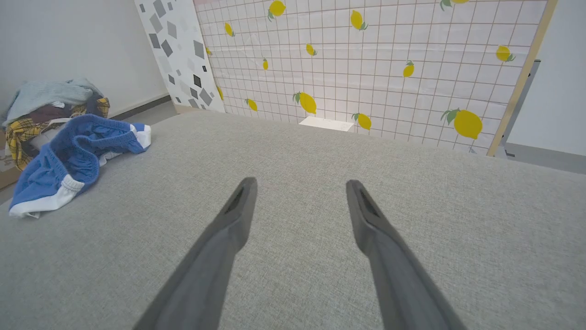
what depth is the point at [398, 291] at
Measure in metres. 0.061
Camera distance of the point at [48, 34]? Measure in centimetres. 129.6
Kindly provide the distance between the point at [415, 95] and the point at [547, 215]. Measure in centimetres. 61.7
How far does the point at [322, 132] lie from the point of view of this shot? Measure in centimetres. 41.6
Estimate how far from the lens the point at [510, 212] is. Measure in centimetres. 21.8
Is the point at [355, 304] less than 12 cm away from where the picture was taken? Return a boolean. False
